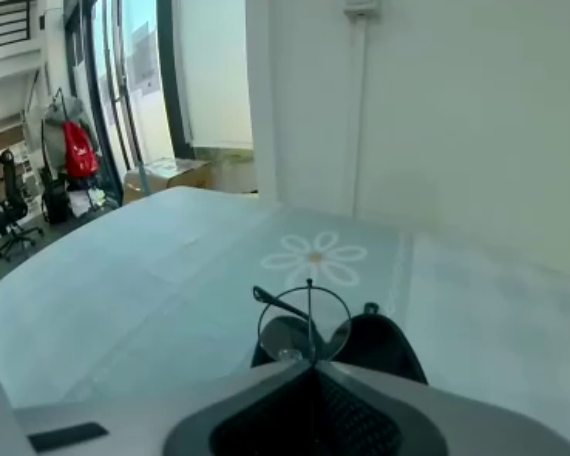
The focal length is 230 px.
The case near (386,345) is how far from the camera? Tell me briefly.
That's 0.171 m.

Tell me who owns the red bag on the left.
Can't tell from the photo.

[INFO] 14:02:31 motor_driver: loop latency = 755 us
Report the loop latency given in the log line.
The loop latency is 755 us.

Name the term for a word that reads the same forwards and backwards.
A word that reads the same forwards and backwards is called a palindrome.

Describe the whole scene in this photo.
A pale tabletop with a white flower design fills much of the view, with dark items, including what looks like a pair of glasses, near the gripper at the bottom. Behind it are a plain light wall, a glass door and a cardboard box. On the left, a red bag hangs among other belongings near a black office chair.

